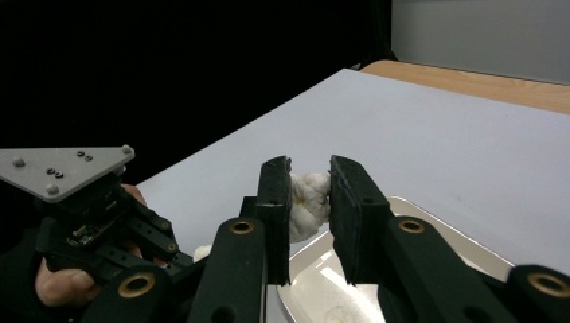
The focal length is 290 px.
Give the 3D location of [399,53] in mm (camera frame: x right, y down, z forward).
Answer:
(446, -416, 1122)

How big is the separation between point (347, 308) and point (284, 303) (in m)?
0.052

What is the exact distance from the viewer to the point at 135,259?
8.37 inches

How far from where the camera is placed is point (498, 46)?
2.875ft

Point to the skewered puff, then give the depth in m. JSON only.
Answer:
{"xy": [305, 202], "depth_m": 0.100}

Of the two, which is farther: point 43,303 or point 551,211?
point 551,211

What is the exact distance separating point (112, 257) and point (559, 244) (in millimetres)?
331

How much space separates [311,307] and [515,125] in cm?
30.5

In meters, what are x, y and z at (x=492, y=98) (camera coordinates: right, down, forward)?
(0.295, -0.088, 0.410)

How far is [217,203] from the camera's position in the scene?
0.397 metres

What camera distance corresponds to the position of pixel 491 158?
307 mm

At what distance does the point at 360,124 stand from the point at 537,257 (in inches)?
10.42

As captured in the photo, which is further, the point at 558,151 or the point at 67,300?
the point at 558,151

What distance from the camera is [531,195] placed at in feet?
0.850

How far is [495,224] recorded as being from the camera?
249 millimetres

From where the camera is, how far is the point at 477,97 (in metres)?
0.395

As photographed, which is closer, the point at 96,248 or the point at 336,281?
the point at 96,248

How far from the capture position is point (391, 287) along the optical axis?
69 mm
